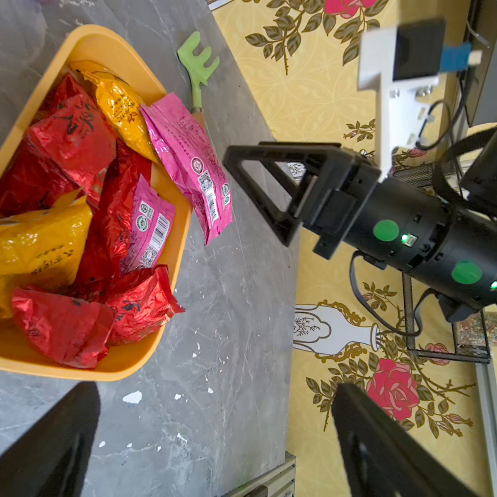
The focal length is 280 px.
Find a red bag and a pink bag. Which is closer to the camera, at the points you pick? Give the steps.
Red bag: at (64, 325), depth ≈ 16.1 cm
Pink bag: at (177, 135), depth ≈ 25.1 cm
Depths: 16.1 < 25.1
Closer to the camera: red bag
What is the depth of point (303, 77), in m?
0.62
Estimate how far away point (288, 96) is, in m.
0.66
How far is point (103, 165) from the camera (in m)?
0.19
